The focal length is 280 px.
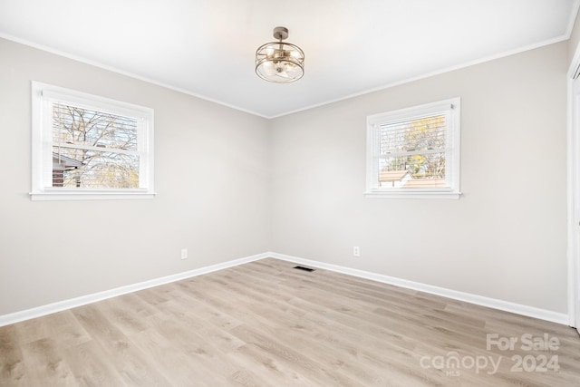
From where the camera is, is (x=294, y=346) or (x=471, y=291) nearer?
(x=294, y=346)

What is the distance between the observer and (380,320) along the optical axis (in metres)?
2.62

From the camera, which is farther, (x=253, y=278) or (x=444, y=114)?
(x=253, y=278)

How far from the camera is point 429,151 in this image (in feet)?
11.0

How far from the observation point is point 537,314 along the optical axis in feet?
8.76

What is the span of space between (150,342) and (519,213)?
363cm

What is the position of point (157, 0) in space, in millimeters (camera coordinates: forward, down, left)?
(2102, -1469, 1011)

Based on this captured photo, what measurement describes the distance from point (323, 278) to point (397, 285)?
0.98 metres

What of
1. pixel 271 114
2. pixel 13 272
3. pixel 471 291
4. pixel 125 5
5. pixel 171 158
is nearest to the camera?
pixel 125 5

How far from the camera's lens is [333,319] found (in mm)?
2643

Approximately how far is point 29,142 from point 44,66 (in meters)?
0.79

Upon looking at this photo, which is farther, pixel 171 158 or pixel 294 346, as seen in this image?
pixel 171 158

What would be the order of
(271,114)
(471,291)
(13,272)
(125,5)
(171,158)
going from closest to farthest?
(125,5) → (13,272) → (471,291) → (171,158) → (271,114)

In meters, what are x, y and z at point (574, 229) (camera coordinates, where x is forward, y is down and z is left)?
(2.44, 0.32, -2.51)

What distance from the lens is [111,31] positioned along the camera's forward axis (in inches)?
98.5

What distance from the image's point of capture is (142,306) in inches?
115

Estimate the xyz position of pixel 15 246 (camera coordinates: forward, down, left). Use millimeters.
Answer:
(2602, 504, 2583)

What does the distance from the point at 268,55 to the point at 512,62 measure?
249 cm

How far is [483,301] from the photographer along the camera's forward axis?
2967 mm

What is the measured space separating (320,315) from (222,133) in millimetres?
3076

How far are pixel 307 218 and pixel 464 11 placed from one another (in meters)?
3.26

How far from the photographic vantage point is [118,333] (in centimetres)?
237

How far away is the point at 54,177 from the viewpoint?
287 centimetres
